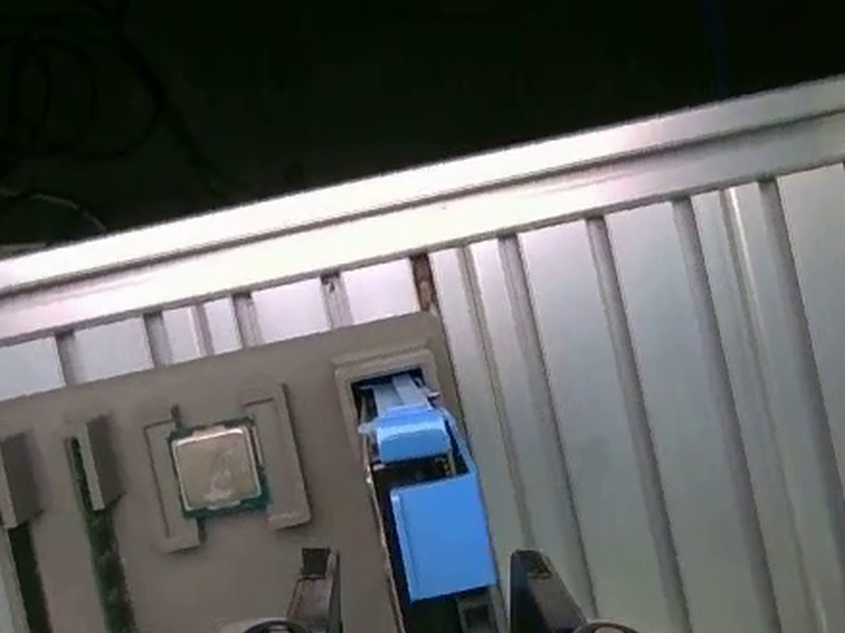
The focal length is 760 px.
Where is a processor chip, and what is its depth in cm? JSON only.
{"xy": [216, 456], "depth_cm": 31.0}
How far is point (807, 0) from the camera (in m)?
1.166
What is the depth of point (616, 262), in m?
0.333
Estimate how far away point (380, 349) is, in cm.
32.1
